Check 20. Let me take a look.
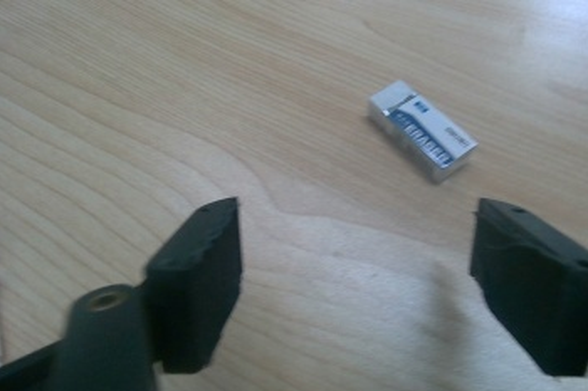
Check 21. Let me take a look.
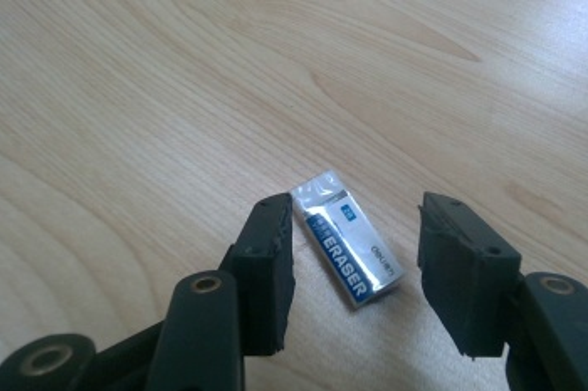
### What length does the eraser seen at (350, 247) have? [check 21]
Roughly 0.039 m.

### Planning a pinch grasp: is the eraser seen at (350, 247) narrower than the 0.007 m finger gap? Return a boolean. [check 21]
false

